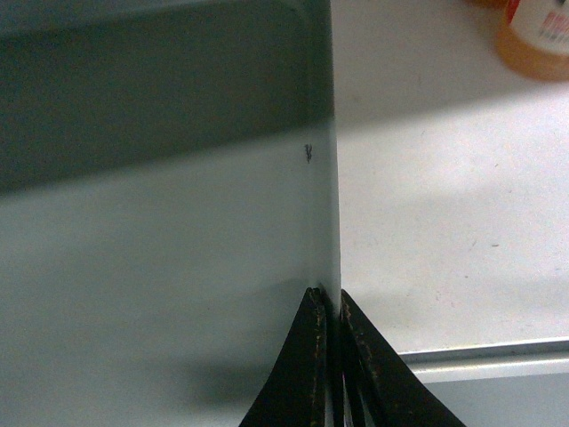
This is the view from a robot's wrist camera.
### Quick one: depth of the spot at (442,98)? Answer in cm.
Its depth is about 22.3cm.

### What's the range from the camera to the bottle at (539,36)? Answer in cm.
I'd say 18.2cm.

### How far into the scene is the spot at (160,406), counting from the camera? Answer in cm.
Close to 10.4cm.

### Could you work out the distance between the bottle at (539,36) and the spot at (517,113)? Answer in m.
Somewhere around 0.041m.

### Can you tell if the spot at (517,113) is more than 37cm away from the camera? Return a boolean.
false

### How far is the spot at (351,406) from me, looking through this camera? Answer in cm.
About 8.0cm from the camera.

